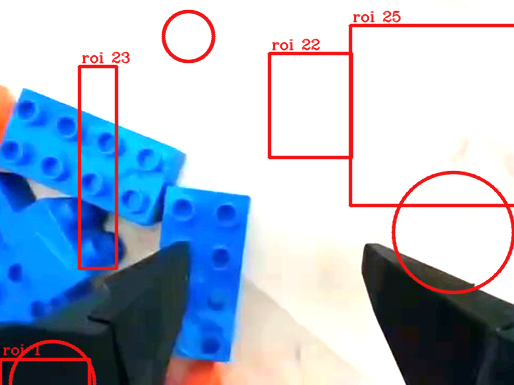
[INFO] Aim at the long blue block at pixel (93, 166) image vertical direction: up
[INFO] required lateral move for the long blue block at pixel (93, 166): left
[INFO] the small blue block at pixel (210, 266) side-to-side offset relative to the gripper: left: 2.5 cm
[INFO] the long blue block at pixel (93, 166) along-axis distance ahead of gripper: 3.2 cm
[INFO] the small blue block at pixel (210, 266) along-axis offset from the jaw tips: 1.5 cm
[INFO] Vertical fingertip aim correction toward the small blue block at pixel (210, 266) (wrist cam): down
